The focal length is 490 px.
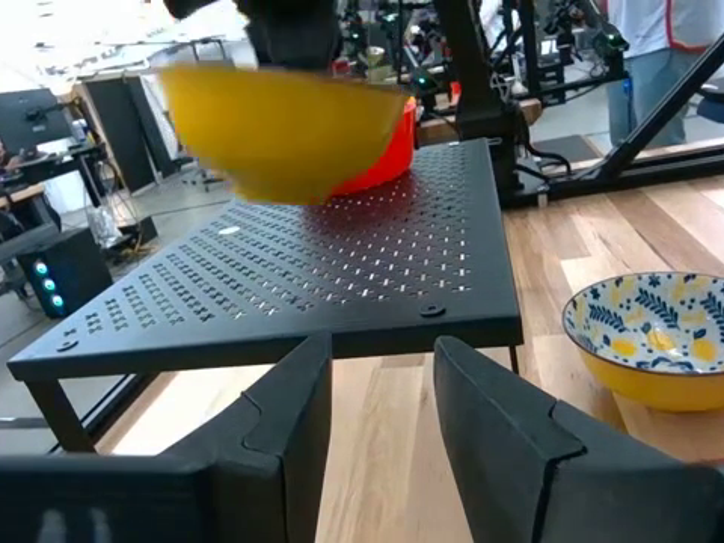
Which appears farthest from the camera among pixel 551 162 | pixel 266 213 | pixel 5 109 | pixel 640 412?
pixel 5 109

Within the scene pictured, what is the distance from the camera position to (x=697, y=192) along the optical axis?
0.653 metres

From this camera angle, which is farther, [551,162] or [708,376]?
[551,162]

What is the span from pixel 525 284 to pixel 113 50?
4.613 metres

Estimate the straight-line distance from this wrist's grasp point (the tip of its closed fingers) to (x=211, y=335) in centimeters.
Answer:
11.5

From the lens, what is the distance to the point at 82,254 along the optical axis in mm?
3375

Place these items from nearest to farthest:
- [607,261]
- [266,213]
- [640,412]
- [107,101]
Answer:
[640,412]
[266,213]
[607,261]
[107,101]

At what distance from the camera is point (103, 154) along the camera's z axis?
405.1 cm

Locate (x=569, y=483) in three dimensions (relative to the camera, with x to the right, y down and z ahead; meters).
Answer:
(0.024, 0.024, 0.056)

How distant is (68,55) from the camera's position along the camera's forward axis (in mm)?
4032

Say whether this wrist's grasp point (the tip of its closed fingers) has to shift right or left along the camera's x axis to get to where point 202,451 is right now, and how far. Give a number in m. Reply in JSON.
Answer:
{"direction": "left", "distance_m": 0.026}

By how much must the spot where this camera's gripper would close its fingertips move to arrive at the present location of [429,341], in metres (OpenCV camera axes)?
(0.017, 0.005, 0.065)

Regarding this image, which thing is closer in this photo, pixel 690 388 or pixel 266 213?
pixel 690 388

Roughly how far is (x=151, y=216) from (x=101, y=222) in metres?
0.378

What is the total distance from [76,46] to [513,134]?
4.573 meters

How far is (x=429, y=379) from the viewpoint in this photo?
394 mm

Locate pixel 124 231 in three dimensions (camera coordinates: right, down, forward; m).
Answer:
(-1.871, -0.314, 3.777)

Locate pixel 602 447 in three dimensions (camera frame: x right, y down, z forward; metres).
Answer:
(0.030, 0.022, 0.061)

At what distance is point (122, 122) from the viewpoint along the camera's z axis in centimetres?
406.9

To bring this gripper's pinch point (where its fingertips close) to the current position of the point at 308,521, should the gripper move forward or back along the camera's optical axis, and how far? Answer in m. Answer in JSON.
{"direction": "back", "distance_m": 0.033}

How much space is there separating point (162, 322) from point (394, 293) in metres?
0.110

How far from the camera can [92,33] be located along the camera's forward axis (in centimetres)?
401.8

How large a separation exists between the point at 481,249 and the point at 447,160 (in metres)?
0.209

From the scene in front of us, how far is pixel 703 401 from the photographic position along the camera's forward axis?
0.935 ft

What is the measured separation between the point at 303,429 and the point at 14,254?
13.428 feet

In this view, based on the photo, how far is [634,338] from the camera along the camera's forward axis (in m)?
0.361
